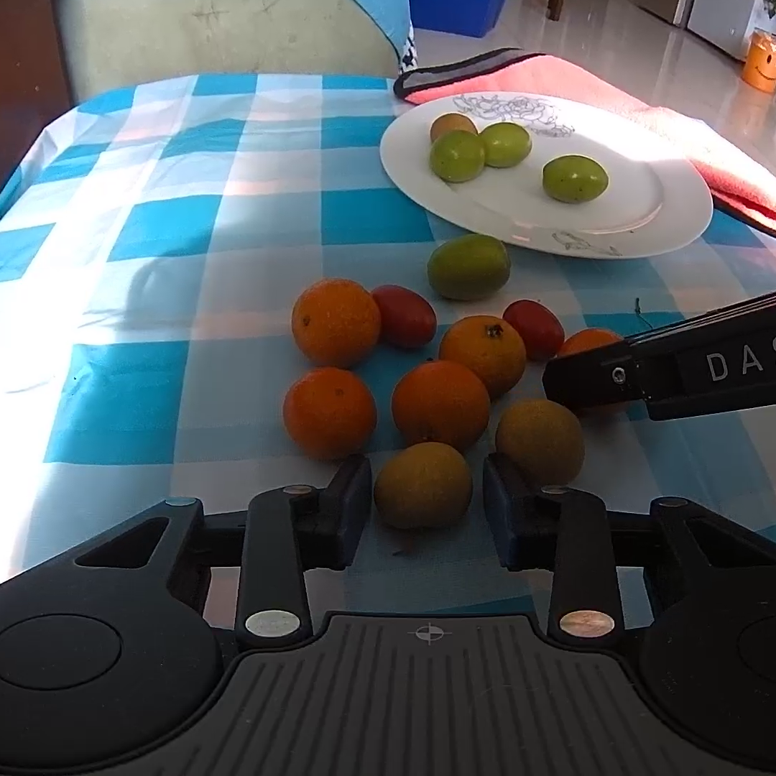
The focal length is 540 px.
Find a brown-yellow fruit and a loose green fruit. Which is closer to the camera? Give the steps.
Brown-yellow fruit: pixel (424, 486), depth ≈ 14.9 cm
Loose green fruit: pixel (468, 268), depth ≈ 22.1 cm
Comparison: 14.9 < 22.1
Closer to the camera: brown-yellow fruit
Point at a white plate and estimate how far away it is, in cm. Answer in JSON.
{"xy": [647, 202], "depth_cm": 29.7}
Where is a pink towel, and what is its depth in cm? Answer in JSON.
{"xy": [682, 130], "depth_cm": 34.2}
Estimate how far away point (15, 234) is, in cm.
25.3
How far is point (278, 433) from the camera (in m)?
0.181
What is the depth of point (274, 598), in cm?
6.5
